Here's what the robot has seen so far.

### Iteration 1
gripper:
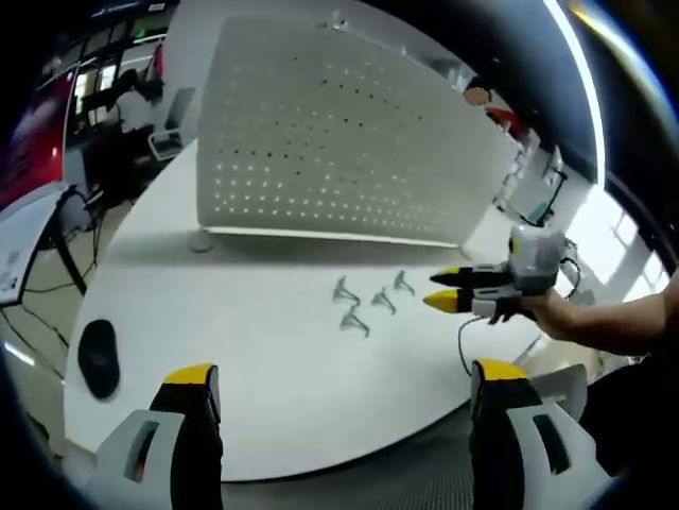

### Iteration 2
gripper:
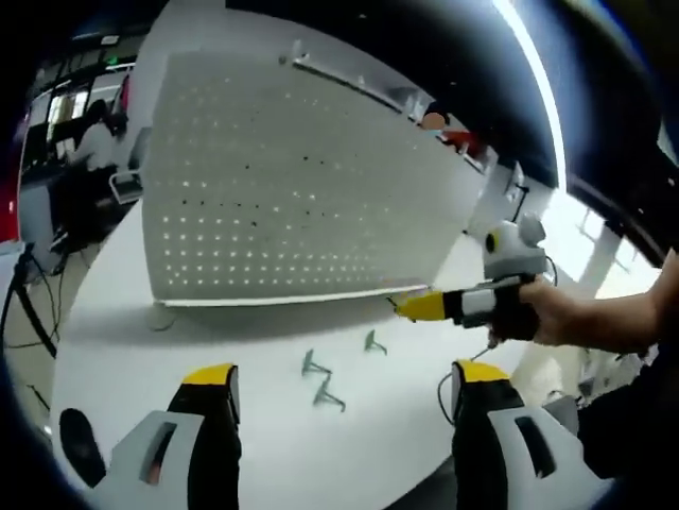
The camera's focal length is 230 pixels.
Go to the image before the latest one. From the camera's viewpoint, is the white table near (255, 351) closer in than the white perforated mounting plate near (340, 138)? Yes.
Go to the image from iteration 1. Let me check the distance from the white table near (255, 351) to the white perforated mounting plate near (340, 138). 33 centimeters.
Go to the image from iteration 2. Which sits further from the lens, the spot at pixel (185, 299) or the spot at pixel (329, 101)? The spot at pixel (185, 299).
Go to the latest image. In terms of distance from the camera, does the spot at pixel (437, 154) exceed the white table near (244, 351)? Yes.
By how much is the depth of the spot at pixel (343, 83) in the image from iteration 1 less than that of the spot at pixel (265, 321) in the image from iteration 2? 10 centimeters.
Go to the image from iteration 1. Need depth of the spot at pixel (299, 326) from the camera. 28 centimeters.
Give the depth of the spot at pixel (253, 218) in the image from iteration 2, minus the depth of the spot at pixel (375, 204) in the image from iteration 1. -14 centimeters.
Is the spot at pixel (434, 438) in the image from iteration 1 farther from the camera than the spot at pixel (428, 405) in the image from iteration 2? No.
